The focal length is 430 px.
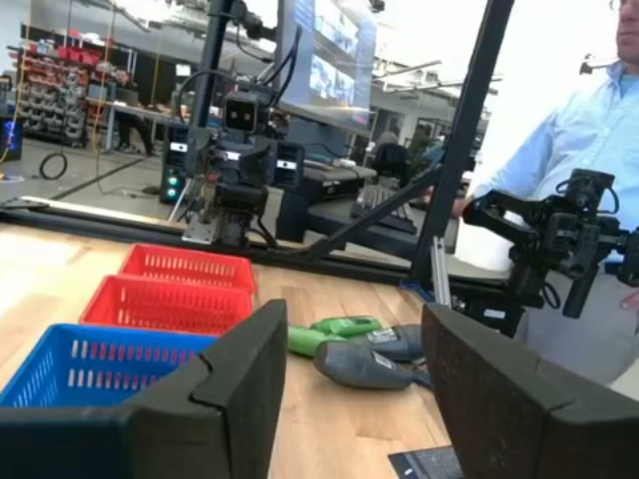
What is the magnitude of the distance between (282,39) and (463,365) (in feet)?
1.931

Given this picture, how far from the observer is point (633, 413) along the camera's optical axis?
0.054 meters

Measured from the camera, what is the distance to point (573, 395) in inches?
2.40

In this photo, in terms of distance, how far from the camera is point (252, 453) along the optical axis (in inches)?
2.80

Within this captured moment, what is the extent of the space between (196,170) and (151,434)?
0.536m

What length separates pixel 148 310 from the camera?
0.396 metres

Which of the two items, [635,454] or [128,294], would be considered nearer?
[635,454]

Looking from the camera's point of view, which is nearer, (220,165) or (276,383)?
(276,383)

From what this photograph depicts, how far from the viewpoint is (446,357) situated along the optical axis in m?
0.090

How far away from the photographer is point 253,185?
1.889ft

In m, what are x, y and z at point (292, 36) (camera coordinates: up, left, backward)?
(0.286, 0.039, -0.606)

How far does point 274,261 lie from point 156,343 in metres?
0.343

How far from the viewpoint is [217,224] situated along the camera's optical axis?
0.619 m

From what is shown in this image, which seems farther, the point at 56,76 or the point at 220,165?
the point at 56,76

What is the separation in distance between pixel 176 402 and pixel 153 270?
1.535 feet

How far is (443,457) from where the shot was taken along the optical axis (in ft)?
1.062

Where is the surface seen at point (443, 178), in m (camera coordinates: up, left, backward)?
(0.092, -0.190, -0.660)

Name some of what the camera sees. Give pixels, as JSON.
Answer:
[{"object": "grey tube", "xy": [345, 349]}]
